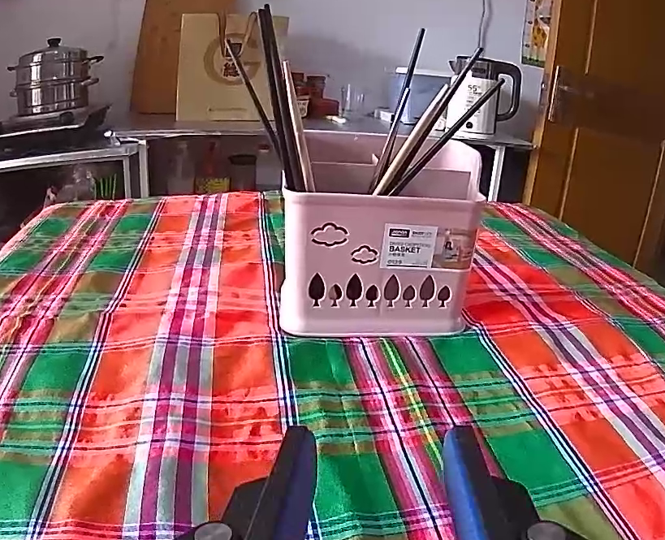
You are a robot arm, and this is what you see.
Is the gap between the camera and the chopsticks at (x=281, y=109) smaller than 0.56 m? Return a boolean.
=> True
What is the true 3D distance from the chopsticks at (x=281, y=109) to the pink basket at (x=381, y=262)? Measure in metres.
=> 0.131 m.
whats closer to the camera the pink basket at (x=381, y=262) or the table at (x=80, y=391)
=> The table.
